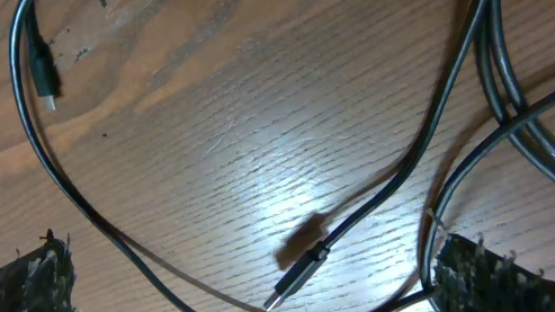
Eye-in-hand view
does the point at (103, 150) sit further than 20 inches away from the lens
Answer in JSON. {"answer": false}
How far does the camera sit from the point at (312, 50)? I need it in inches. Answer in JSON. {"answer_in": 6.2}
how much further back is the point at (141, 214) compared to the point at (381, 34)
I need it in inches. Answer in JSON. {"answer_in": 2.2}
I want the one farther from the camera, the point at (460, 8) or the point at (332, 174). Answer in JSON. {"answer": "point at (332, 174)"}
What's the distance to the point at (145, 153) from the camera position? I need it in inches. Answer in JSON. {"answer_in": 7.5}
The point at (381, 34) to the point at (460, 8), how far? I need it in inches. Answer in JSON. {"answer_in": 1.2}
